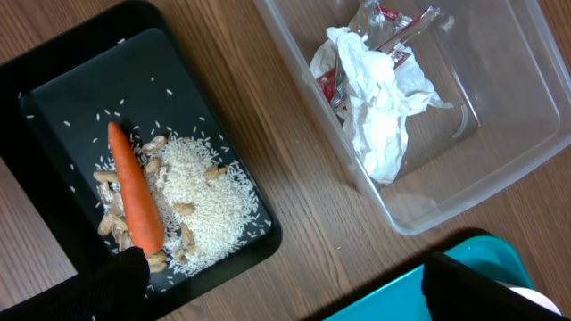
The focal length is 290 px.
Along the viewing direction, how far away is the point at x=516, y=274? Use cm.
Depth: 33.3 cm.
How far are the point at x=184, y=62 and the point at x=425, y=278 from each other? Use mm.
It comes to 284 mm.
